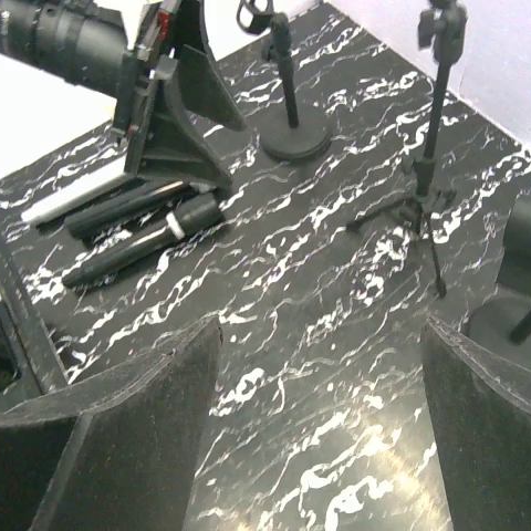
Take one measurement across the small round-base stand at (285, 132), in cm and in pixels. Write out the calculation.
True size: about 11.1 cm
Edges: (259, 134), (330, 131)
Size in the image = sqrt((330 - 259)^2 + (134 - 131)^2) = 71 px
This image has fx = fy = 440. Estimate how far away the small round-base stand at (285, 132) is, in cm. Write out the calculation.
Distance = focal length * true size / size in the image = 440 * 11.1 / 71 = 68.8 cm
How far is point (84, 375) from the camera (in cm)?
54.0
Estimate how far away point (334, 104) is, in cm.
71.8
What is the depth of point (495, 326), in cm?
50.9
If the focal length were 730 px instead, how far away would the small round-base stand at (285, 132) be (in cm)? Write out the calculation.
Distance = focal length * true size / size in the image = 730 * 11.1 / 71 = 114.1 cm
